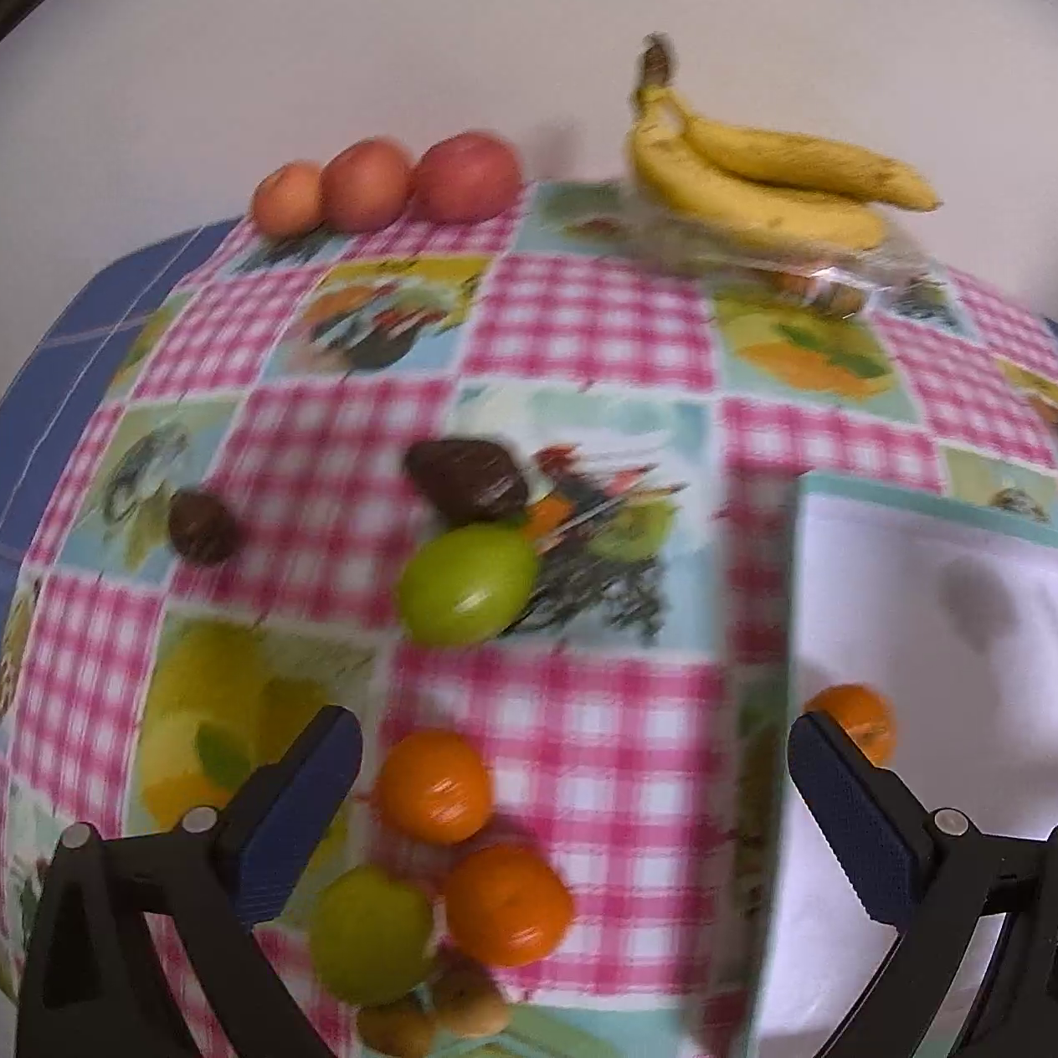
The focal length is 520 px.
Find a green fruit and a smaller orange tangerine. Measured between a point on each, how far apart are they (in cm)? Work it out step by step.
Green fruit: at (461, 591), depth ≈ 15.6 cm
Smaller orange tangerine: at (433, 788), depth ≈ 13.4 cm
Difference across the image ≈ 5.6 cm
Depth difference = 15.6 - 13.4 = 2.2 cm
Straight-line distance = √(difference across the image² + depth difference²) = √(5.6² + 2.2²) = 6.0 cm
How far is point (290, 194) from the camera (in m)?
0.275
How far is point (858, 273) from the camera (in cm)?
22.9
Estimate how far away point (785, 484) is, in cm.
20.8
